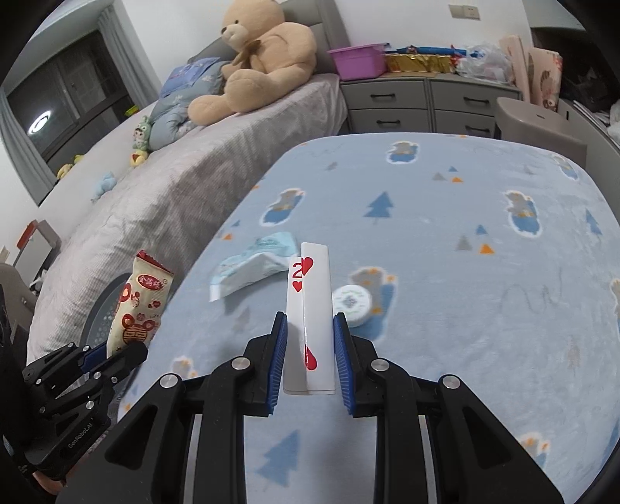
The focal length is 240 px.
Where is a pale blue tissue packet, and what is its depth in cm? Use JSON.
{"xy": [252, 268], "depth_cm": 25.0}
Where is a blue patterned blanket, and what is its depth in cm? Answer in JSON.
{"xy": [465, 233], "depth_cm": 22.4}
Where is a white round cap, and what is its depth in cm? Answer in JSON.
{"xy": [353, 304], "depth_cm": 20.6}
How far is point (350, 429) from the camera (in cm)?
14.6
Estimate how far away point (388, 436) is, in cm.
4.6
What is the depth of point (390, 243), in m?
0.251
